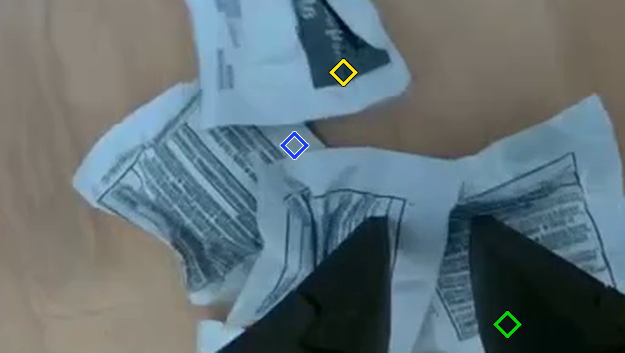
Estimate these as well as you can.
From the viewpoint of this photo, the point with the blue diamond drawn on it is 5 in away.
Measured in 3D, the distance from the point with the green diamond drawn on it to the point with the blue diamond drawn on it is 2 in.
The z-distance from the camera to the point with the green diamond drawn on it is 3 in.
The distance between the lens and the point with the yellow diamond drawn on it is 4 in.
